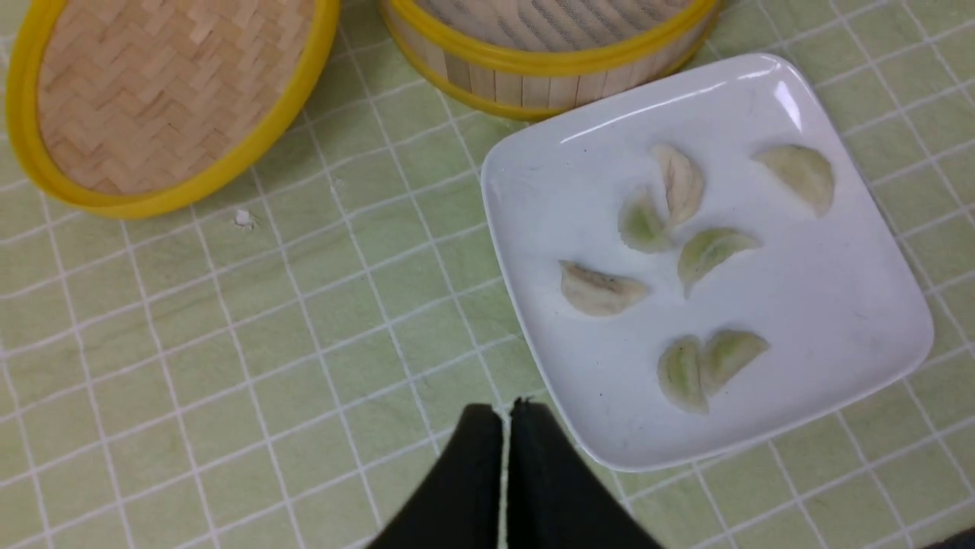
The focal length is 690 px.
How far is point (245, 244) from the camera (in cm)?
46.8
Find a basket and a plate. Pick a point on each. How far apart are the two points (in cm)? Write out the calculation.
Basket: at (526, 58), depth ≈ 41.8 cm
Plate: at (820, 290), depth ≈ 43.9 cm
Offset in the image plane ≈ 23.5 cm
Depth offset = 43.9 − 41.8 = 2.1 cm
Straight-line distance = √(offset in the image plane² + depth offset²) = √(23.5² + 2.1²) = 23.6 cm
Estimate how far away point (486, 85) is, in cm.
45.6
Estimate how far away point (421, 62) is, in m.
0.480
